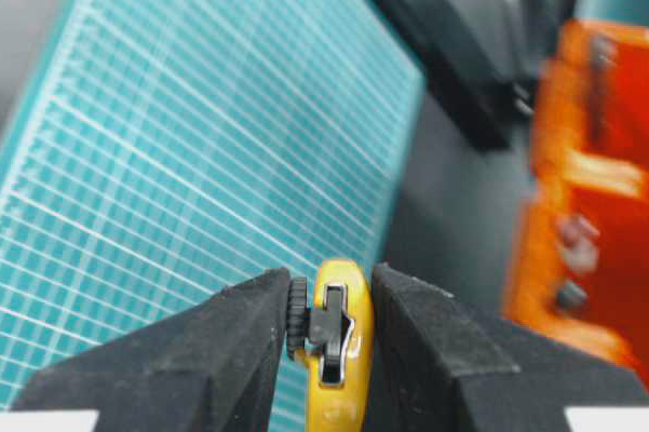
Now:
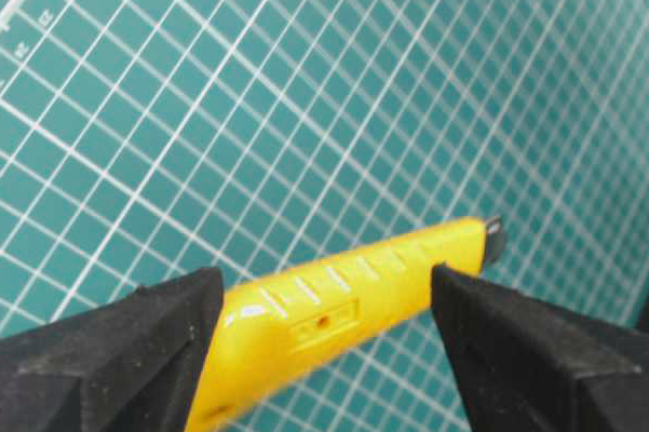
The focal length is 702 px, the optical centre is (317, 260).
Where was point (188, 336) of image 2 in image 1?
on the gripper
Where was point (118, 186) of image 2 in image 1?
[81, 228]
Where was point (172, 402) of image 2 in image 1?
on the gripper
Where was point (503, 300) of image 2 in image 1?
on the gripper
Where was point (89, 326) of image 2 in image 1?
on the gripper
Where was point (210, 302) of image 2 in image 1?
on the gripper
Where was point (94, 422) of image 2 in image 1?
on the gripper
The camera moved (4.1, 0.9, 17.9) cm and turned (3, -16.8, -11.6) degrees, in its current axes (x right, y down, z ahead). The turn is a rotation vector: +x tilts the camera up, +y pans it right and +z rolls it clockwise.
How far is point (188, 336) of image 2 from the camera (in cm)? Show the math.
Same point in image 1: it moves with the camera, so can't triangulate
Depth by eye ≈ 12.2 cm
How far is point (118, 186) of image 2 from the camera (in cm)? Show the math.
Same point in image 1: (81, 228)
Lens distortion: small
Corrected for the turn = (81, 228) rotated by (-3, 16.8, 11.6) degrees = (301, 241)
Parallax in x = 301 − 118 = 183 px
Pixels from centre = 301 − 317 = -16 px
Depth = (focal length × move right − pixels from centre × move ahead) ÷ parallax = (702 × 4.1 − (-16) × 17.9) ÷ 183 = (2878.2 − (-286.4)) ÷ 183 = 3164.6 ÷ 183 = 17.3 cm
